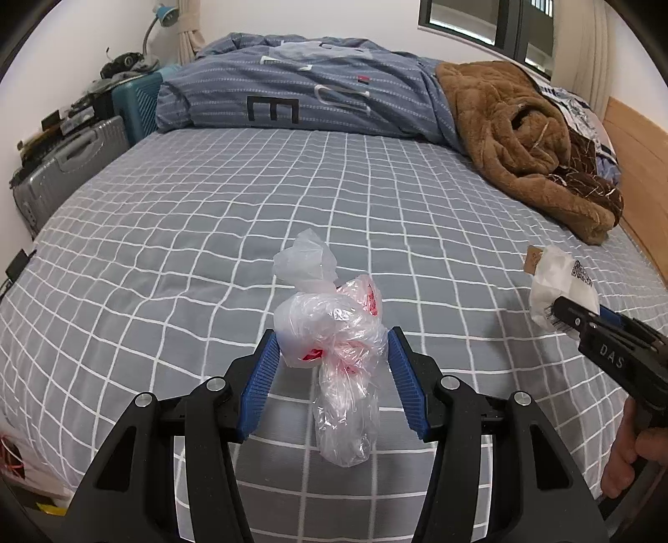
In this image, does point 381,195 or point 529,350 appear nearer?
point 529,350

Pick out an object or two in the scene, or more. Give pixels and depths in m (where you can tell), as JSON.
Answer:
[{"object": "wooden headboard", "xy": [643, 167]}, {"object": "brown fleece blanket", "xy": [526, 142], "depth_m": 0.470}, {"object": "pouch", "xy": [560, 280]}, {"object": "grey suitcase", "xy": [63, 176]}, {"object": "blue striped duvet", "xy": [301, 92], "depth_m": 0.572}, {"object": "grey checked bed sheet", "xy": [209, 234], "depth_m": 0.297}]

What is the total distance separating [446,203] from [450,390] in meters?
0.42

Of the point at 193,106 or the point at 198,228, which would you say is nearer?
the point at 198,228

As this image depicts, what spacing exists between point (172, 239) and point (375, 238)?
263 millimetres

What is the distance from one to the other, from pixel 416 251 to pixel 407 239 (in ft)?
0.08

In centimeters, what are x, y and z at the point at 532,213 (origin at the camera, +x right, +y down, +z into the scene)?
(46.9, -14.4, 45.5)

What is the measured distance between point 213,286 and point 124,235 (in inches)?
8.04

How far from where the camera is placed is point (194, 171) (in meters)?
0.44

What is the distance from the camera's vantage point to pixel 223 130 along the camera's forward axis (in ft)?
2.11

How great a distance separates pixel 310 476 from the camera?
0.445 feet

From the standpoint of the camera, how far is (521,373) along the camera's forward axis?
0.638 feet

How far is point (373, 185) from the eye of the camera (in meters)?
0.43

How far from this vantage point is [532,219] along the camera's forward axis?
42.9cm

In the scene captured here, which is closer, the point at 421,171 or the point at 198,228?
the point at 198,228

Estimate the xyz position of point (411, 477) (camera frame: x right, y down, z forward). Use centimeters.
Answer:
(5.8, 14.6, 13.6)

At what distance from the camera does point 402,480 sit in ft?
0.44

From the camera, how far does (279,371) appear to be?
0.19 metres
